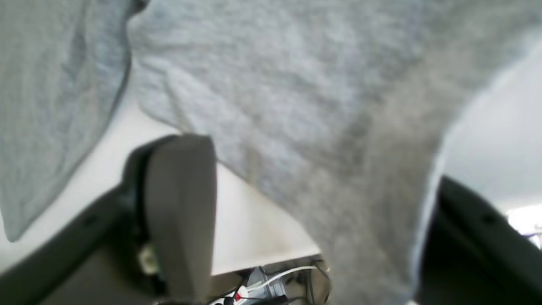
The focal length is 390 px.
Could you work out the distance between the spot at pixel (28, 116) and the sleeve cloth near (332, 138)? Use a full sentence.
In the real scene, the spot at pixel (28, 116) and the sleeve cloth near (332, 138) are separated by 320 mm, point to point.
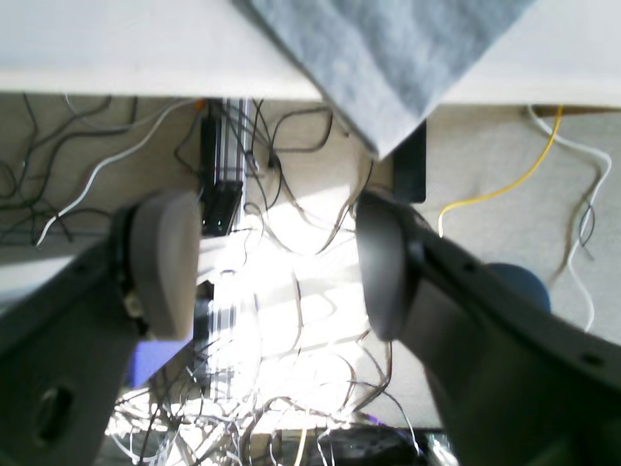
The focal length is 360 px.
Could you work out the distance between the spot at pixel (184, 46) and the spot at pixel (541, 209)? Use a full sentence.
In the real scene, the spot at pixel (184, 46) and the spot at pixel (541, 209) are separated by 1034 mm, point to point.
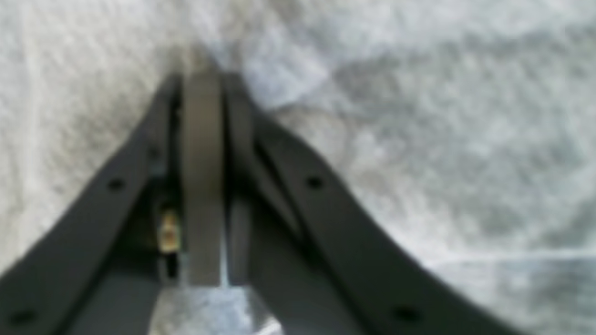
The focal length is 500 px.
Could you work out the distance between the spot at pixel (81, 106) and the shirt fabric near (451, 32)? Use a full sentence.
In the real scene, the spot at pixel (81, 106) and the shirt fabric near (451, 32) are separated by 87 mm, point to point.
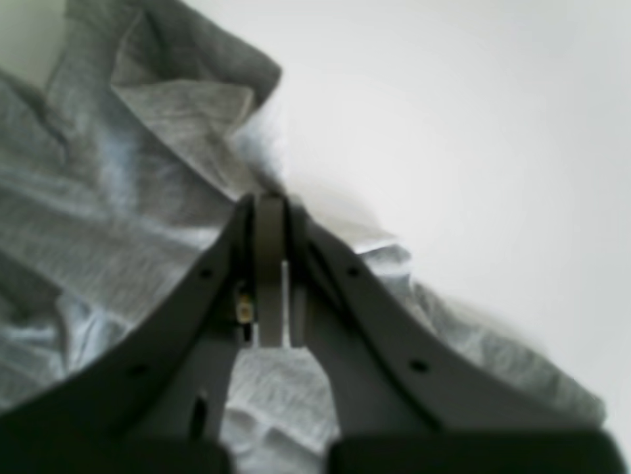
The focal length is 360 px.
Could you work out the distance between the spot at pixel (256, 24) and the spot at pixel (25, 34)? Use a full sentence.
In the real scene, the spot at pixel (256, 24) and the spot at pixel (25, 34) are separated by 118 mm, point to point.
